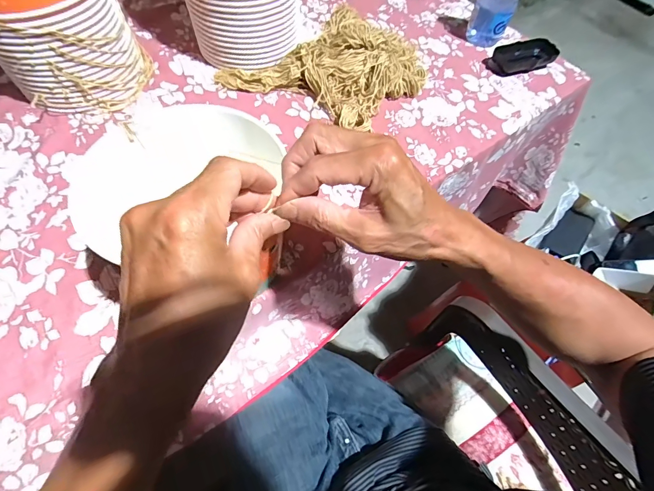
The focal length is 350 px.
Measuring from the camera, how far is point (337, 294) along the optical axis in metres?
0.479

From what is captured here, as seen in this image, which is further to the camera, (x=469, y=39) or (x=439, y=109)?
(x=469, y=39)

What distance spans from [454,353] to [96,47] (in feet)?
2.334

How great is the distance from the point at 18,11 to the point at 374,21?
19.96 inches

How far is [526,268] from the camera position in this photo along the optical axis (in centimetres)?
27.3

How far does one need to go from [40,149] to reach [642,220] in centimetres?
100.6

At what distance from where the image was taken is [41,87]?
466 millimetres

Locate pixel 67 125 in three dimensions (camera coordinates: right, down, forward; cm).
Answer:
(-35.2, -16.2, 49.1)

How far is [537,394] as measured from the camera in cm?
46.7

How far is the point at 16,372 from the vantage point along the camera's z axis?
13.12 inches

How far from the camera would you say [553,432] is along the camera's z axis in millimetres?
464

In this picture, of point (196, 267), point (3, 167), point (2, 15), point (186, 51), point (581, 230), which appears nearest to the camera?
point (196, 267)

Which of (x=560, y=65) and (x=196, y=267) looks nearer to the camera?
(x=196, y=267)

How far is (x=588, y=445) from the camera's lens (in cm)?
42.3

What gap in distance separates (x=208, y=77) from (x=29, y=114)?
24.3 centimetres

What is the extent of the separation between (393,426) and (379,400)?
45mm

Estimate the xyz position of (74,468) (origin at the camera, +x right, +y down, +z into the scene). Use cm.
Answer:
(-12.9, 11.5, 18.1)

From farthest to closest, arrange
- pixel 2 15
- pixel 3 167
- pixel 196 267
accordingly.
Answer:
pixel 3 167, pixel 2 15, pixel 196 267

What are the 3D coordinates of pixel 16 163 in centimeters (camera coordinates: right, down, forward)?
(-38.5, -10.1, 45.1)

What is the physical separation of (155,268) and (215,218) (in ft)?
0.122

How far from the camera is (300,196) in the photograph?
0.799ft

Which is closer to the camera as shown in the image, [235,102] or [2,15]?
[2,15]

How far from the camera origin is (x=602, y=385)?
31.8 cm
